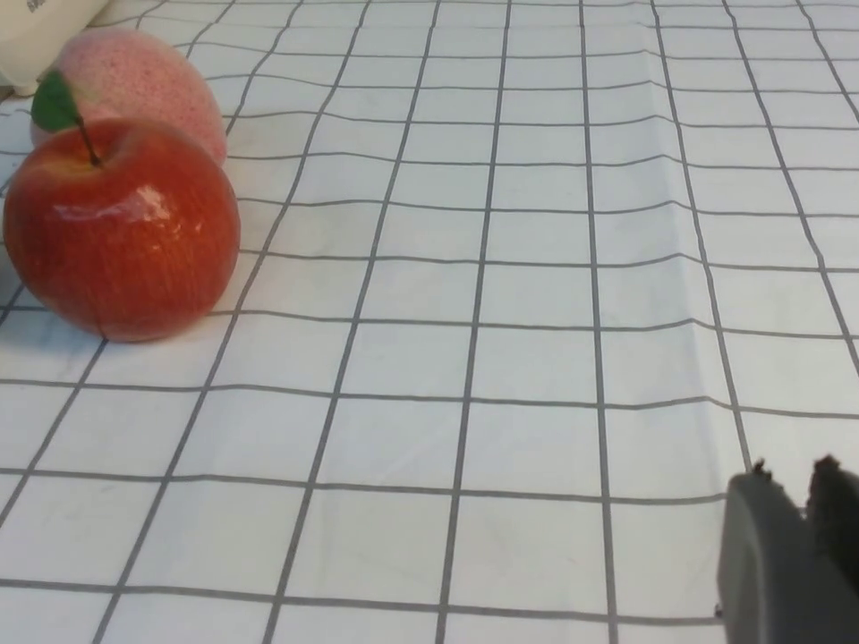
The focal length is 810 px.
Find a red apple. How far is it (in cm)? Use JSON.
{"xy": [120, 220], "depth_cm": 27.1}
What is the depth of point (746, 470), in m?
0.263
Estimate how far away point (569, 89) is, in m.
0.448
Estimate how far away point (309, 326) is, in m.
0.319
